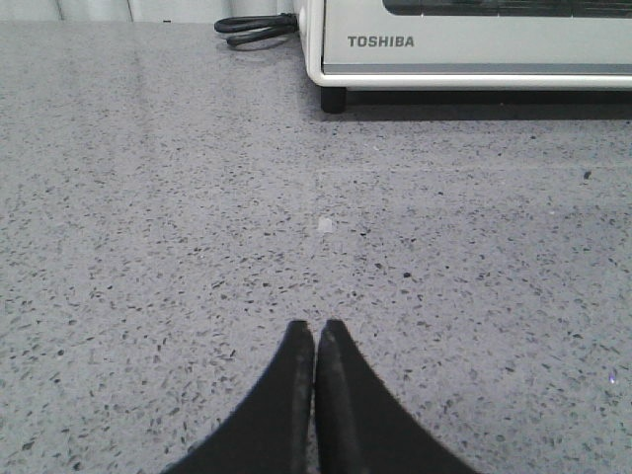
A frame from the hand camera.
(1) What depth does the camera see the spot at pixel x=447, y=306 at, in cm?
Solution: about 18.8 cm
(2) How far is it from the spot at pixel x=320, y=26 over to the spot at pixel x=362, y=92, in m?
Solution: about 0.085 m
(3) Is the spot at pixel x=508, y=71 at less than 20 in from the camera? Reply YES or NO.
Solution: YES
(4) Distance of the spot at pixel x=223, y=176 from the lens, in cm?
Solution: about 26.7 cm
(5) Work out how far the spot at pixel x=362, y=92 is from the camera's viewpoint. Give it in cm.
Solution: about 36.5 cm
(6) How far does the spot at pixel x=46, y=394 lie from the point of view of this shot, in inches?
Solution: about 6.1 in
